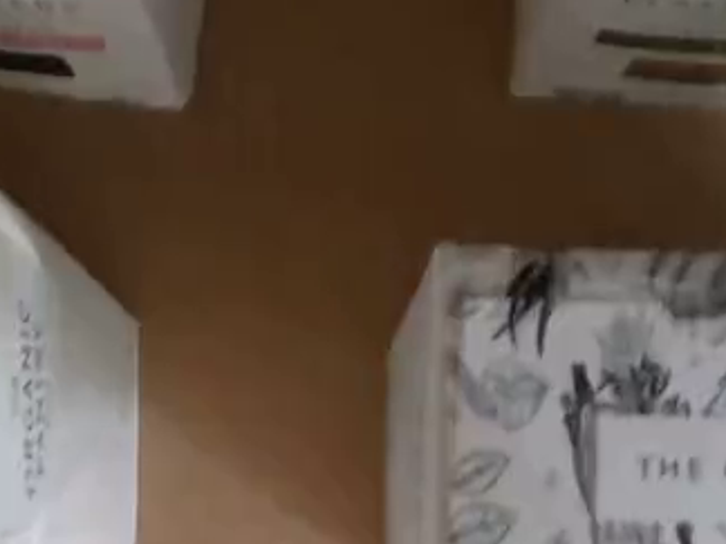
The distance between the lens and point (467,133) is 38.5 centimetres.
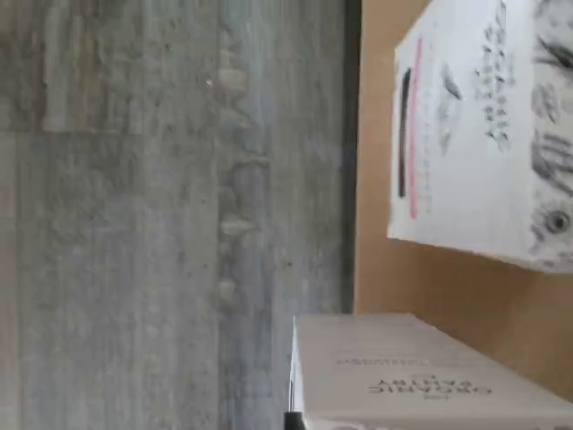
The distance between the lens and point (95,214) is 39.7 centimetres.
